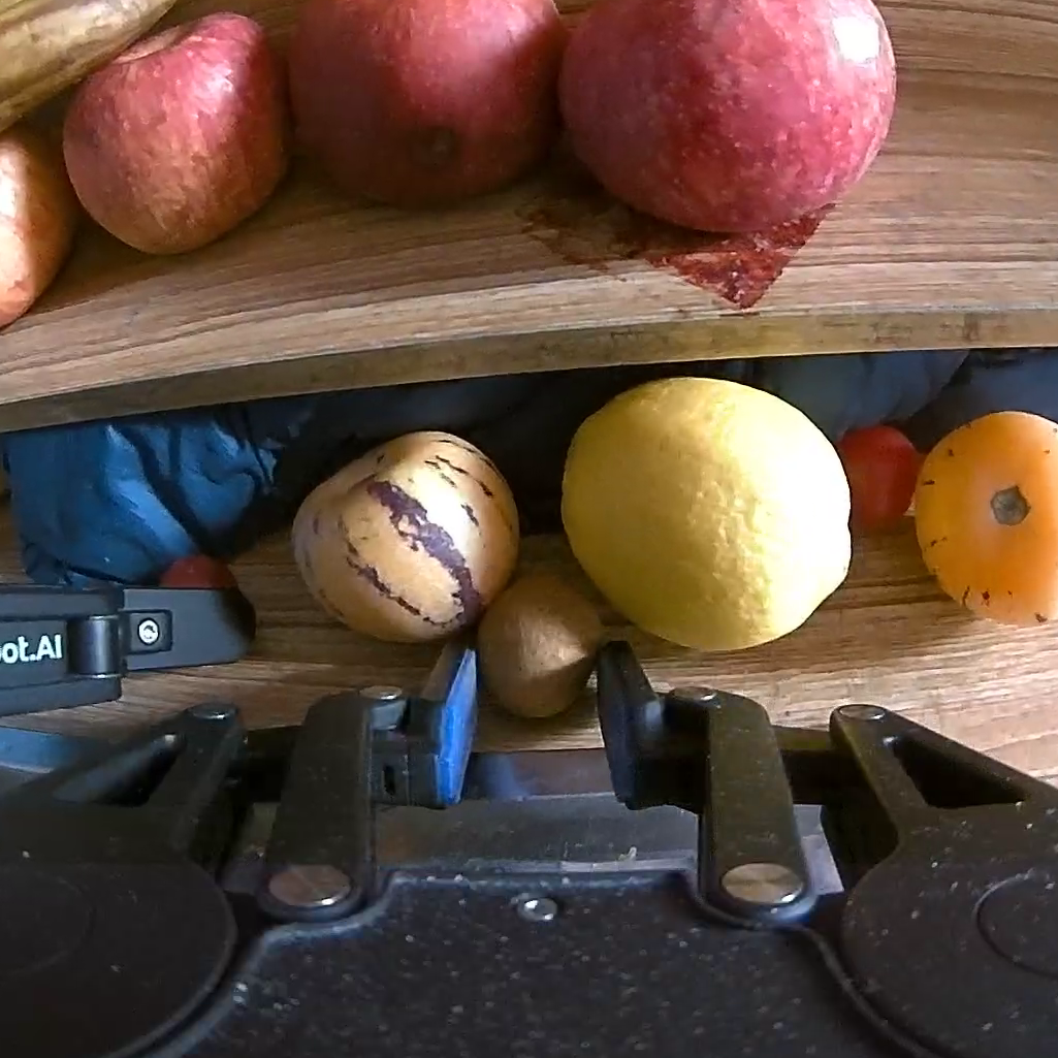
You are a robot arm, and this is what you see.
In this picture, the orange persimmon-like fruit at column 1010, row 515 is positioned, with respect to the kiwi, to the right.
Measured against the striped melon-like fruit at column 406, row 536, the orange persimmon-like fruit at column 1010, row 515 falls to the right in the image.
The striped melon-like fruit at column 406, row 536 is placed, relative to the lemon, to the left in this shot.
